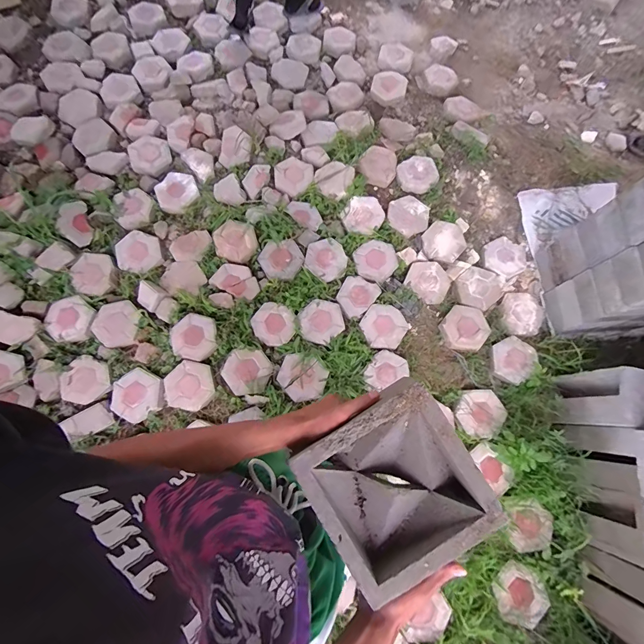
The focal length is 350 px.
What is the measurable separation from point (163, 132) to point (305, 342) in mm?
1314

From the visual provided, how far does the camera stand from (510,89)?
2048 millimetres

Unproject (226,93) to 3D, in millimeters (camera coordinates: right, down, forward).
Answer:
(-517, -1238, 1880)

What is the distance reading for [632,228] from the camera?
119.0 centimetres

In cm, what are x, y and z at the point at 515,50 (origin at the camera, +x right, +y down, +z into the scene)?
(118.9, -167.4, 213.6)

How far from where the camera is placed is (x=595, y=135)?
1868 millimetres

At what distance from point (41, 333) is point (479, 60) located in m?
2.771

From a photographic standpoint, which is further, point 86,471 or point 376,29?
point 376,29

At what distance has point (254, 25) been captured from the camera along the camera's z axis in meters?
2.017

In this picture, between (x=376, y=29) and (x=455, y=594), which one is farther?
(x=376, y=29)

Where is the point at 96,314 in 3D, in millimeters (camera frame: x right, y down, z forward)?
(-979, -32, 1505)

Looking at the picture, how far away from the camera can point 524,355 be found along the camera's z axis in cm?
151.1

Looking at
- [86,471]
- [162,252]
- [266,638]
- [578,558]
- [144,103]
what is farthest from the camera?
[144,103]

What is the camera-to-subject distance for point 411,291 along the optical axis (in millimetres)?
1633

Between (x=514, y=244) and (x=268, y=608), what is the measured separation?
181.3 cm

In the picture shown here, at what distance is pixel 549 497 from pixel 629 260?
35.27 inches

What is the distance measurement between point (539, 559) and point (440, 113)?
215.3cm

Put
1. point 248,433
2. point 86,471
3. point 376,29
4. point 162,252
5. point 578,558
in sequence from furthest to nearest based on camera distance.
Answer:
point 376,29
point 162,252
point 578,558
point 248,433
point 86,471

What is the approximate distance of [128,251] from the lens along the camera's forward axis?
5.156 ft

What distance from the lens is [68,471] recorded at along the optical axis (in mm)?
232

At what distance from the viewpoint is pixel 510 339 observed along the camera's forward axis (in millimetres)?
1546

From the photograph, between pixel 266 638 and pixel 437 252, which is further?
pixel 437 252

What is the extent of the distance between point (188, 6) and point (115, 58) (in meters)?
0.561
